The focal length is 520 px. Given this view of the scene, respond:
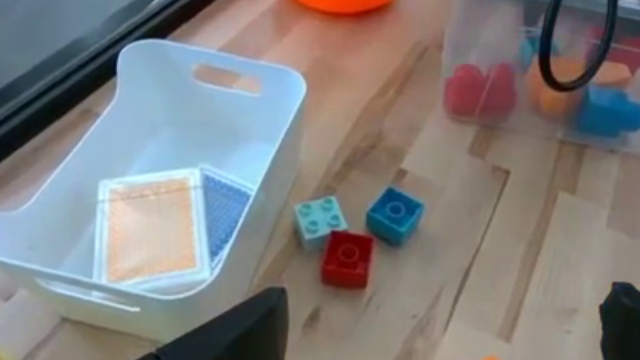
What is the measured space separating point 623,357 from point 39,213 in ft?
1.11

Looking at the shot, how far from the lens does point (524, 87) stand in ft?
1.39

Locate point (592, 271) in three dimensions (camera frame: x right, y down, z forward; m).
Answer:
(0.207, 0.069, 0.365)

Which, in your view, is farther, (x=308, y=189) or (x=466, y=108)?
(x=466, y=108)

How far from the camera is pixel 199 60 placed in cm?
40.3

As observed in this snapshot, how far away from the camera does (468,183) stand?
42.2 centimetres

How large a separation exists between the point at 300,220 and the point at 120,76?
16.4 cm

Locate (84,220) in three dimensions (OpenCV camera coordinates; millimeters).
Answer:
(-159, 28, 379)

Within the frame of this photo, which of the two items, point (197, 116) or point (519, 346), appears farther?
point (197, 116)

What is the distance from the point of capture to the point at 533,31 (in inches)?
15.07

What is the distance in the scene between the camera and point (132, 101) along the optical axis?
0.41 meters

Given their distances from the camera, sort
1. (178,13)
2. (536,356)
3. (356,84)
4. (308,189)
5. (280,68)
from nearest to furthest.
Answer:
1. (536,356)
2. (280,68)
3. (308,189)
4. (356,84)
5. (178,13)

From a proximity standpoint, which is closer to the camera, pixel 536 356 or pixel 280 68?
pixel 536 356

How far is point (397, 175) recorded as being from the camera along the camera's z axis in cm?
42.8

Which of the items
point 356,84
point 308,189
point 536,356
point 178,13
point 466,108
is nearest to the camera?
point 536,356

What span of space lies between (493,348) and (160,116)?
1.023ft

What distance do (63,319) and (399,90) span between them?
33.2 centimetres

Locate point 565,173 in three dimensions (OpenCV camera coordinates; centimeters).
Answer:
(21.5, -0.6, 42.9)

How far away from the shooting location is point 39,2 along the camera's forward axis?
2198 mm

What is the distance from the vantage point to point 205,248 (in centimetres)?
33.1

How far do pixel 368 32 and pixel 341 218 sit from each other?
265 mm

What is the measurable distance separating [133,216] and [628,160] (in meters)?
0.41

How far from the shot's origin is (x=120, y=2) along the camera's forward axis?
2360mm
